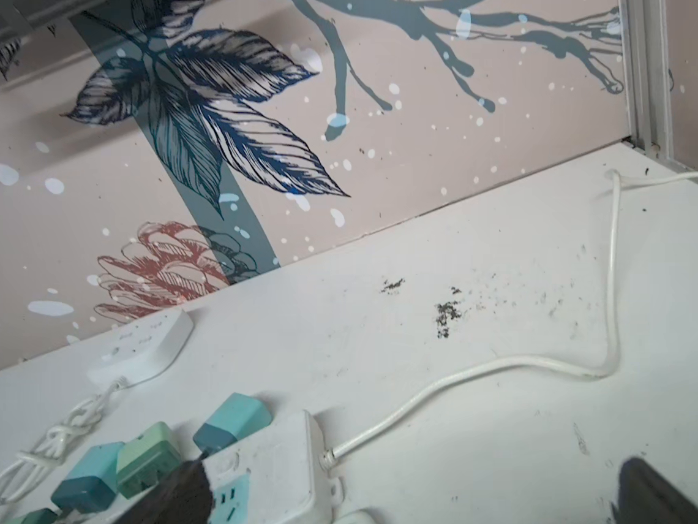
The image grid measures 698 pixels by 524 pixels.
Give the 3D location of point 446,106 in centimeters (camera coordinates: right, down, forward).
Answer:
(13.7, -20.0, 54.7)

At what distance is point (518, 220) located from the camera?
0.456 metres

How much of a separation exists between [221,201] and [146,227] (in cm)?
12.0

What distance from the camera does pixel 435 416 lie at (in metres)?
0.301

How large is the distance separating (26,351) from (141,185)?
361 millimetres

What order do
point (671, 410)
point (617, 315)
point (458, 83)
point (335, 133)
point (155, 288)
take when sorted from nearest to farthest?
point (671, 410)
point (617, 315)
point (458, 83)
point (335, 133)
point (155, 288)

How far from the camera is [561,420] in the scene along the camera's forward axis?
253 mm

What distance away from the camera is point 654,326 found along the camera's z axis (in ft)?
0.891

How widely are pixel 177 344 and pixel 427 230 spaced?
331 mm

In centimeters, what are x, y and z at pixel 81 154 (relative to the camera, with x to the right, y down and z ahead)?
(-35.8, -14.0, 62.5)

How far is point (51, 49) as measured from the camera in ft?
1.856

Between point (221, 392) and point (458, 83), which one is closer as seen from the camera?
point (221, 392)

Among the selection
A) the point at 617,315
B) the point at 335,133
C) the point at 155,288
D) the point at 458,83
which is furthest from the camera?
the point at 155,288

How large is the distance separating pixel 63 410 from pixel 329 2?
553mm

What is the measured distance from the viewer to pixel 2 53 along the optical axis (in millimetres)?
571

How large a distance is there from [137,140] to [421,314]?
1.509 feet

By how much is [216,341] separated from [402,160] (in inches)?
12.93

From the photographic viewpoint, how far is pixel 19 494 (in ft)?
1.446

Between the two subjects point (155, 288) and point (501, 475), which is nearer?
point (501, 475)

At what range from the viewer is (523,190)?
50.5 cm

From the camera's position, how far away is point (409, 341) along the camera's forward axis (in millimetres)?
377

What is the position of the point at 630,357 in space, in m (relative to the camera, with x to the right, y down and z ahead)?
(0.196, 0.062, 0.262)

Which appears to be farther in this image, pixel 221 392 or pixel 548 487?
pixel 221 392
